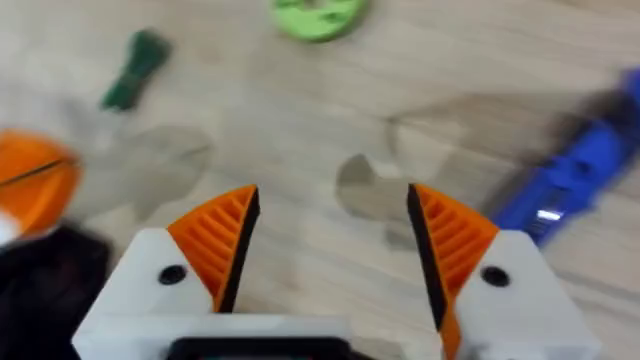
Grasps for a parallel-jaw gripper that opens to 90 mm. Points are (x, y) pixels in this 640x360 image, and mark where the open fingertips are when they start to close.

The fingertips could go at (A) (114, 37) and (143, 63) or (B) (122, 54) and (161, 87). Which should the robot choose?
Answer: B

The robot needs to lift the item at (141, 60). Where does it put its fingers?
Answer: [[123, 54], [153, 95]]

